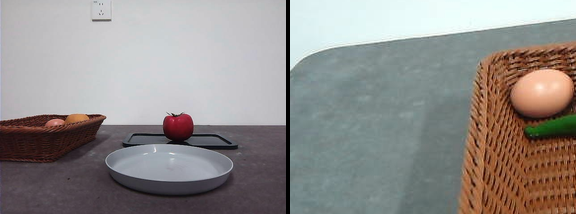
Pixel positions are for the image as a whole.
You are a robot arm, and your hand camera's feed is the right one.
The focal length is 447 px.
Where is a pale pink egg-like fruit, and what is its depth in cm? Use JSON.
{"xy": [541, 93], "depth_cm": 39.9}
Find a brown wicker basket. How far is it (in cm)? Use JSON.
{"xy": [502, 209], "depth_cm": 27.1}
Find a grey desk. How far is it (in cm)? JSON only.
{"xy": [325, 209], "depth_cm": 35.2}
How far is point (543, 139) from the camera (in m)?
0.392
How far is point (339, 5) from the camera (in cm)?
67.2
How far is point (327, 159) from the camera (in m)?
0.416
